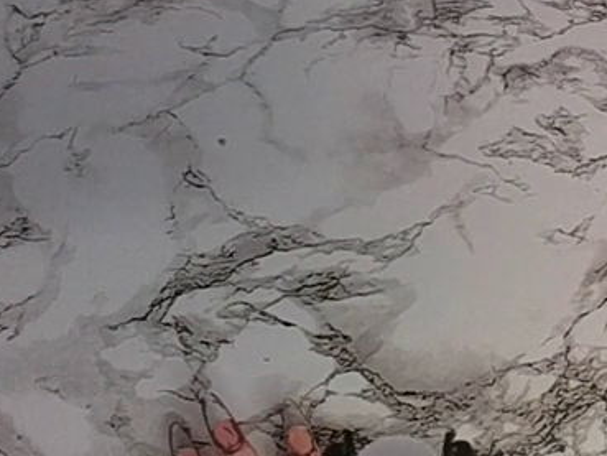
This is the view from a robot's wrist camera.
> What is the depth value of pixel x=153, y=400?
Roughly 236 mm from the viewpoint.
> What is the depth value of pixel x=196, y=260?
Roughly 253 mm from the viewpoint.
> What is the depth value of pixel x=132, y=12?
Roughly 283 mm from the viewpoint.
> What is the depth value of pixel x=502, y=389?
Roughly 247 mm from the viewpoint.
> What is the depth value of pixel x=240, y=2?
Roughly 290 mm from the viewpoint.
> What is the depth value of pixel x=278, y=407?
Roughly 239 mm from the viewpoint.
